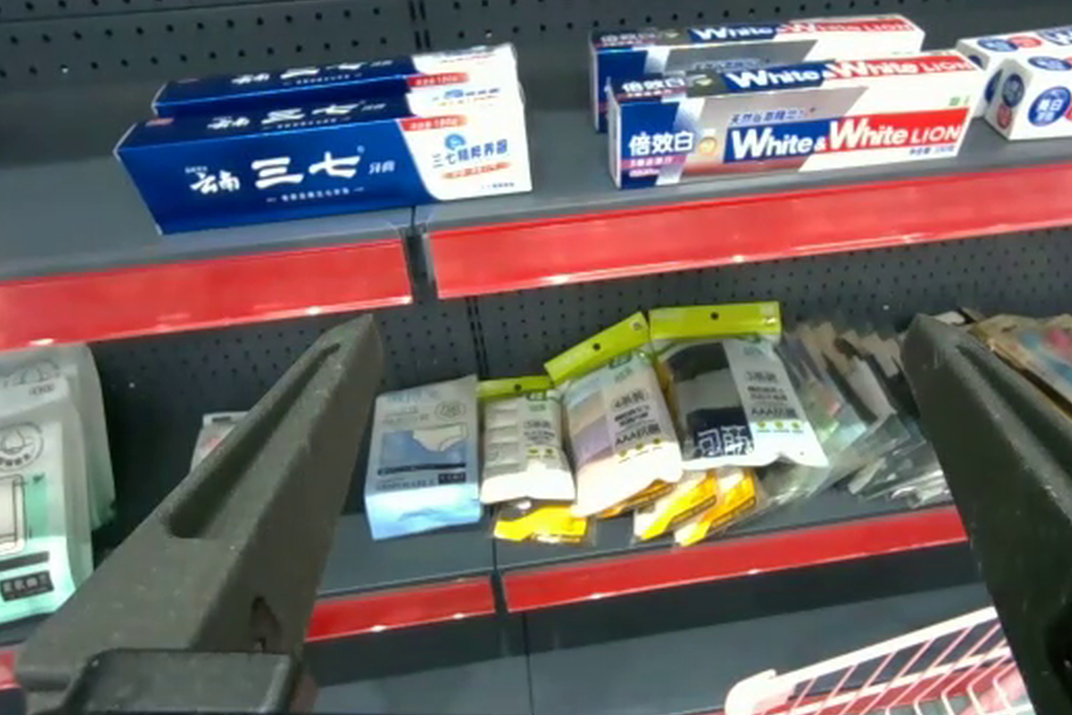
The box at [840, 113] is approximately 6.3 centimetres in width.
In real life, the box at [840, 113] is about 22.9 centimetres long.
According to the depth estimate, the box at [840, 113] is 41.5 centimetres from the camera.
